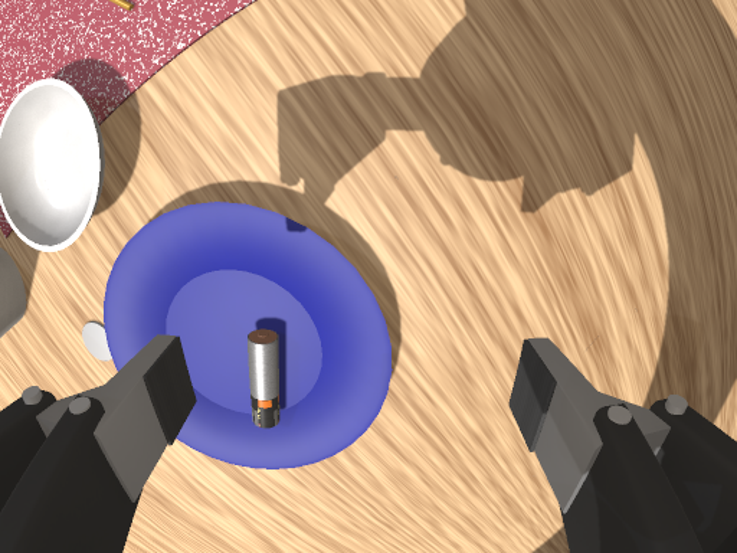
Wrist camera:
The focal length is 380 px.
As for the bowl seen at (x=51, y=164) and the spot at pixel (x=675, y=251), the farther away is the spot at pixel (x=675, y=251).
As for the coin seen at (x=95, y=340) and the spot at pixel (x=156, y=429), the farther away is the coin seen at (x=95, y=340).
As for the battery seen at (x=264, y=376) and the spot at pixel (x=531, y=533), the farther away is the spot at pixel (x=531, y=533).
